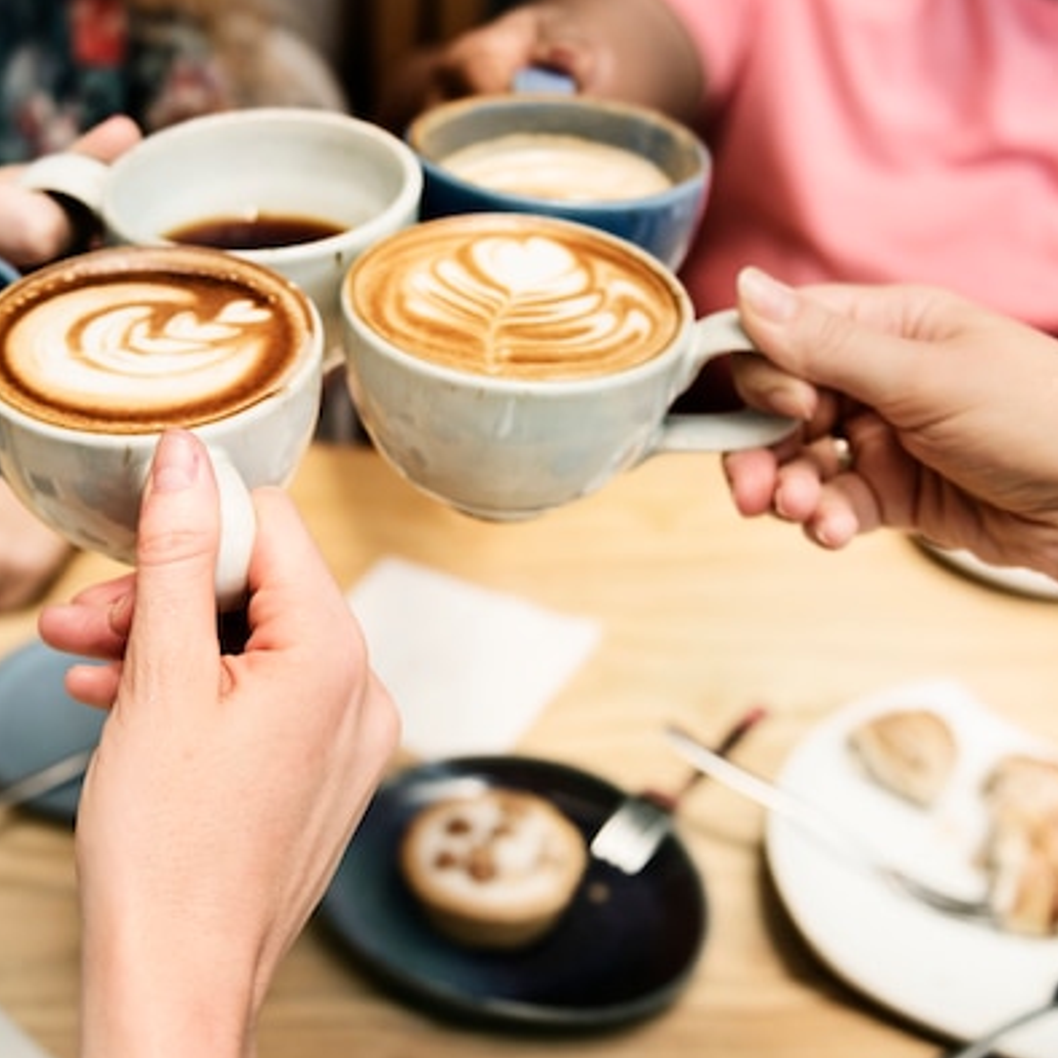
**Question:** width of the black round plate at (541,976)? A rough figure will do.
**Answer:** 14 centimetres.

**Question:** Can I get the width of the white coffee cup at (530,363)? A rough figure will do.
**Answer:** 10 centimetres.

**Question:** Which lies at a shorter distance from the camera: the paper napkin or the white coffee cup at (530,363)?
**Answer:** The white coffee cup.

